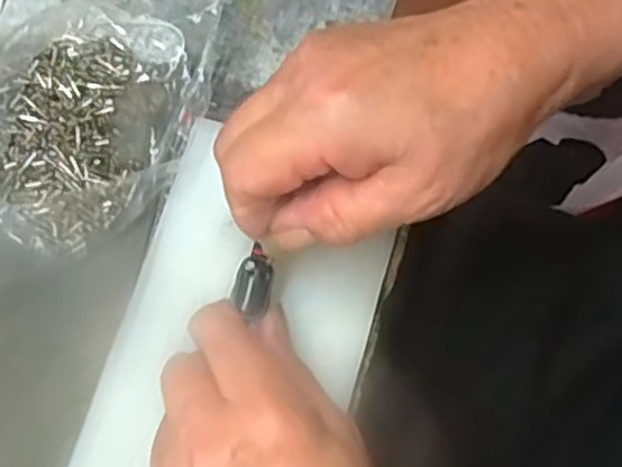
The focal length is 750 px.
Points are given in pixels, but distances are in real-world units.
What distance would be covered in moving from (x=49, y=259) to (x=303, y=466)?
0.480 feet

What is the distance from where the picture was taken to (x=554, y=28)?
0.234 metres

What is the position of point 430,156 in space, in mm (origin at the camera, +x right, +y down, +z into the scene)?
(35, -22, 229)

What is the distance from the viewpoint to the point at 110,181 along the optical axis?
31.3cm

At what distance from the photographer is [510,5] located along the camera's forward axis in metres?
0.240

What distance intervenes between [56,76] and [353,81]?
0.522 feet

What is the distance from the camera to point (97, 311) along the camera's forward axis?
0.963 feet

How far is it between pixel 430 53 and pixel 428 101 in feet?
0.053

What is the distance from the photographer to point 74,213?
306mm

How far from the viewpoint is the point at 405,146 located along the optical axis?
0.226 metres

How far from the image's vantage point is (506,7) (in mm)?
240

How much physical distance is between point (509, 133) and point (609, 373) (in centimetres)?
13.3

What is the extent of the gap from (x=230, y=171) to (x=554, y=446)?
184mm

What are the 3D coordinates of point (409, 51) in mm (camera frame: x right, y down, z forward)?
(28, -52, 230)

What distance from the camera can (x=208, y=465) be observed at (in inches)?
8.28

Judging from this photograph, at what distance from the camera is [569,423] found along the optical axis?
1.029 feet

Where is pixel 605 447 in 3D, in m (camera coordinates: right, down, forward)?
(0.107, 0.078, 0.271)
